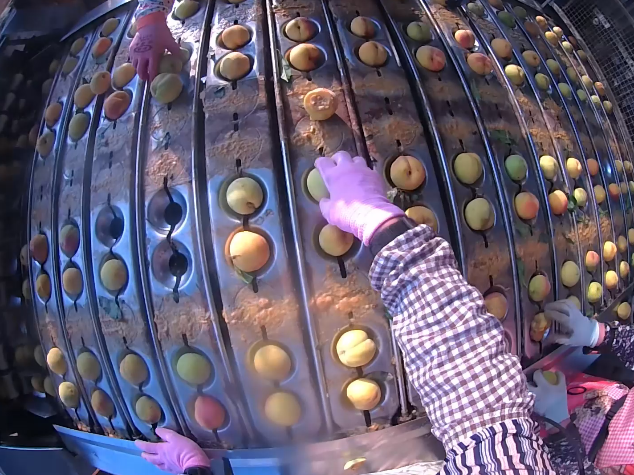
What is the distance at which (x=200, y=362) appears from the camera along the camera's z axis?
1.299 ft

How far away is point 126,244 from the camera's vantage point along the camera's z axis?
1.357ft

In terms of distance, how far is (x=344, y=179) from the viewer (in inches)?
13.82

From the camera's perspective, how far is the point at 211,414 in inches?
14.81

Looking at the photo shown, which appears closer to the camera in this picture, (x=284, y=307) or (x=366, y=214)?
(x=366, y=214)

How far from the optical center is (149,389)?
0.39 metres

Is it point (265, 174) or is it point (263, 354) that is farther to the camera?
point (265, 174)

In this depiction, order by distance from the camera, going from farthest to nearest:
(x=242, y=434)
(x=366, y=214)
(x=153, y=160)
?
1. (x=153, y=160)
2. (x=242, y=434)
3. (x=366, y=214)

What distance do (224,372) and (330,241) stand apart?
28.6 centimetres

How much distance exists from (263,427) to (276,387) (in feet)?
0.30

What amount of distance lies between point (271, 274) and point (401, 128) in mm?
344

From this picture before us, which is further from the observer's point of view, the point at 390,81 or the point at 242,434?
the point at 390,81

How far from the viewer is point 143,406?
0.37 meters

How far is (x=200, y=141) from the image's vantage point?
439 millimetres

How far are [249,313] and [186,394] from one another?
0.21 m

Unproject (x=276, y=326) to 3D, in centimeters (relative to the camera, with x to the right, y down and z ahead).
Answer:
(-6.5, 14.1, 41.8)

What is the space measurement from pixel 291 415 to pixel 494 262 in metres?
0.47

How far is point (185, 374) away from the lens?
1.268 ft

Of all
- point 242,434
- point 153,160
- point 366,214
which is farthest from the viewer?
point 153,160

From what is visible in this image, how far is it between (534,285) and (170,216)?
88.9 centimetres

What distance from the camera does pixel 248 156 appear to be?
0.44m

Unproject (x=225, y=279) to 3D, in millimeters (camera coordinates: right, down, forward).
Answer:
(-150, 68, 425)

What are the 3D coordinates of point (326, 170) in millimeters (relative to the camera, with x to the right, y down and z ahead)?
(13, -96, 384)
